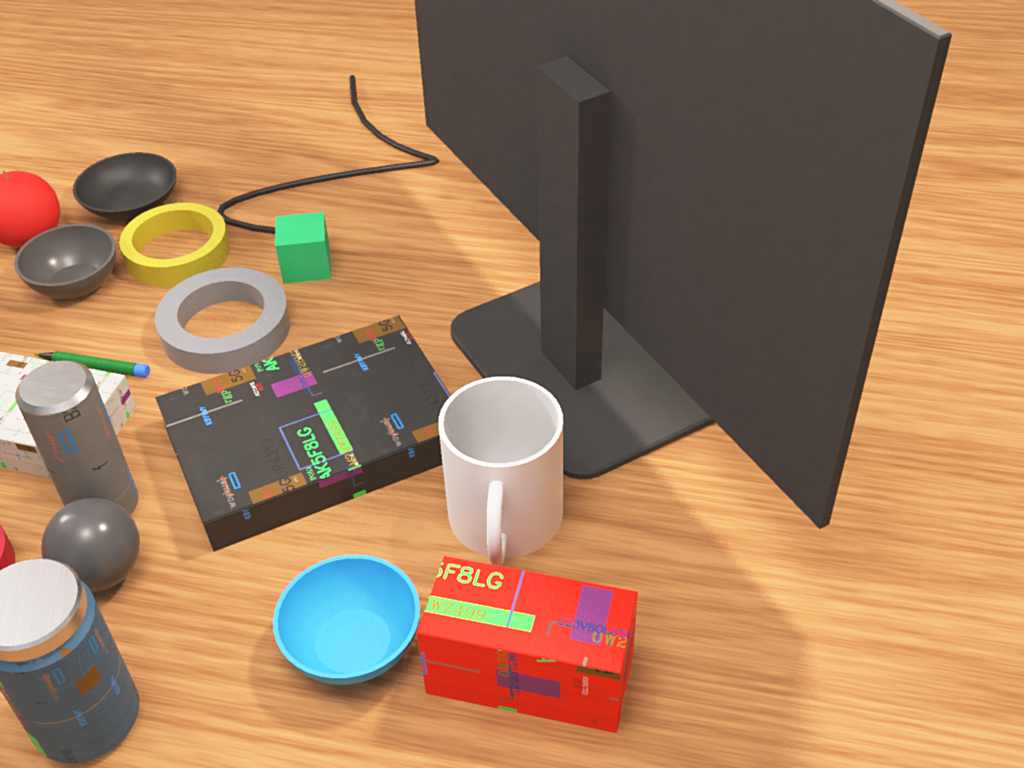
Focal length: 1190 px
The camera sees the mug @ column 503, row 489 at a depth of 31.9 inches.
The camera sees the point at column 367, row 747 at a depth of 30.2 inches.
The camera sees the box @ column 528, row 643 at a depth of 28.9 inches.
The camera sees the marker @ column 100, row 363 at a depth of 40.1 inches.
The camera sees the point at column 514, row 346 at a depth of 40.1 inches.
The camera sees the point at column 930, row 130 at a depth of 49.2 inches.
